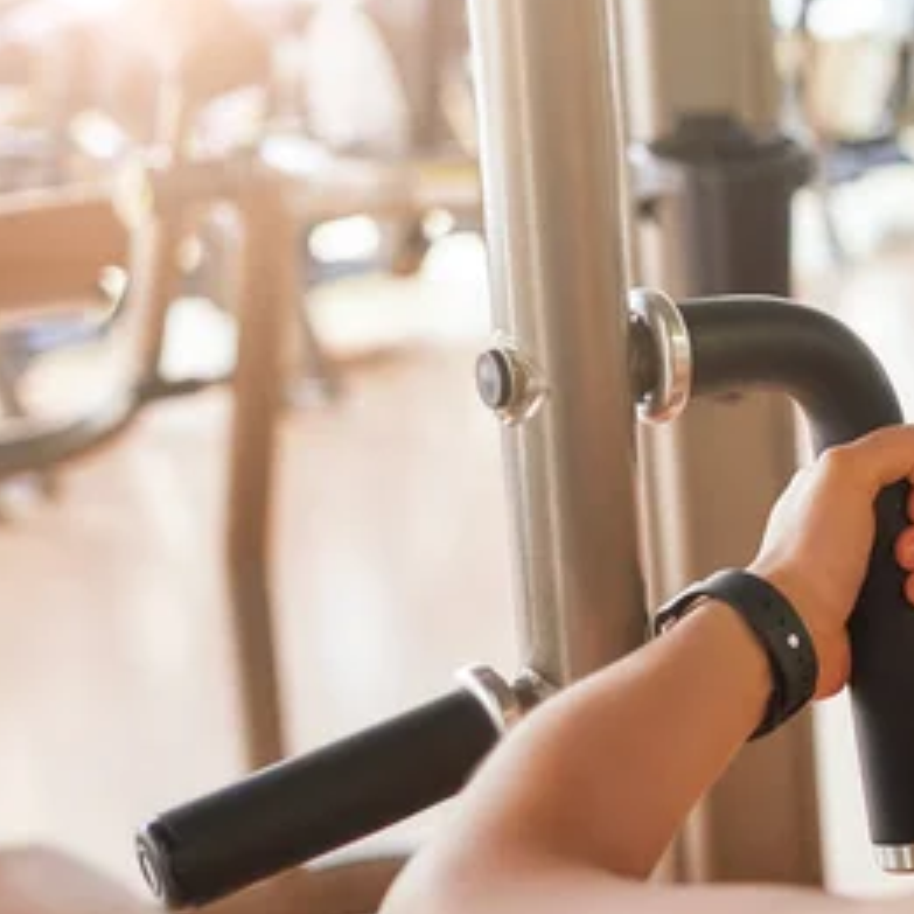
depth to the silver metal clamp at [660, 358]:
4.8ft
depth to point [761, 670]:
4.6ft
depth to point [733, 442]:
7.1ft
depth to point [863, 520]:
4.8ft
